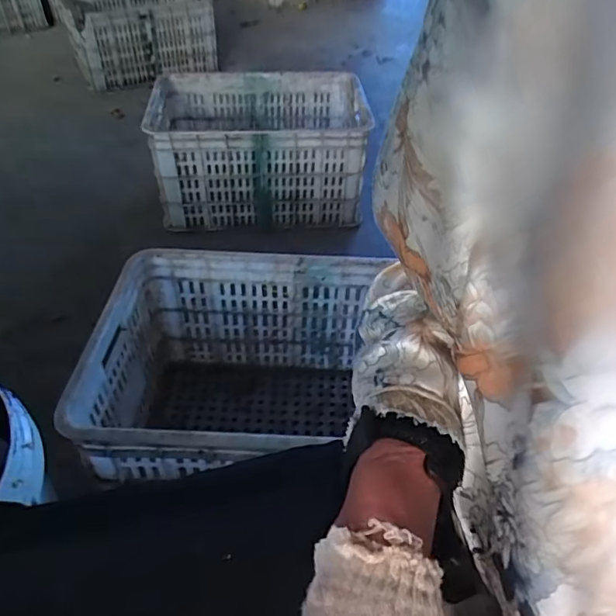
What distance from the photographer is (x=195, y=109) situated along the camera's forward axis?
4.911 ft

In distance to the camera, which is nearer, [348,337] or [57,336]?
[348,337]

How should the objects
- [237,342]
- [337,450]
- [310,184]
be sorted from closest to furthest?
[337,450] < [237,342] < [310,184]

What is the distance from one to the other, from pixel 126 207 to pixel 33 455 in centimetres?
100.1

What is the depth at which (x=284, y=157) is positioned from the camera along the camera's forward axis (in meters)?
1.23

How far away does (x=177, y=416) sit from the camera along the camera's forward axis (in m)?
0.92

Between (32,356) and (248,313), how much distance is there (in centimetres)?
48.3

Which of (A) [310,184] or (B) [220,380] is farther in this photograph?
(A) [310,184]

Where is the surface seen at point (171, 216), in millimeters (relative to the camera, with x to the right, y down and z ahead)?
(-352, -237, 1331)

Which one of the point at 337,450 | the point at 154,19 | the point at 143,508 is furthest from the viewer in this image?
the point at 154,19

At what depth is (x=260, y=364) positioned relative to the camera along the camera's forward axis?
1014mm

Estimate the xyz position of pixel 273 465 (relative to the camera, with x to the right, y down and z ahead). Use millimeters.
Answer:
(-27, 122, 403)

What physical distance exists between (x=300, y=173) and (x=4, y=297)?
2.681 ft

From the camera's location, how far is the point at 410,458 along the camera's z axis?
243mm

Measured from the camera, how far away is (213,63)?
2.23 meters

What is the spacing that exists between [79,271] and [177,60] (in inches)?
46.59

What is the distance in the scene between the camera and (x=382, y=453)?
0.801 ft

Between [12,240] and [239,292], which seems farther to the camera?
[12,240]

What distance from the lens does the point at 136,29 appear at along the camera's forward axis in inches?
81.09

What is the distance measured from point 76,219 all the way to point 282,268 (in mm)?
776

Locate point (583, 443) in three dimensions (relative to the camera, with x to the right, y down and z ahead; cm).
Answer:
(8.9, 4.4, 16.8)

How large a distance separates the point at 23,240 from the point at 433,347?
134.9 cm

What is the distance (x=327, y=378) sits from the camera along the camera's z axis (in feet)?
3.23
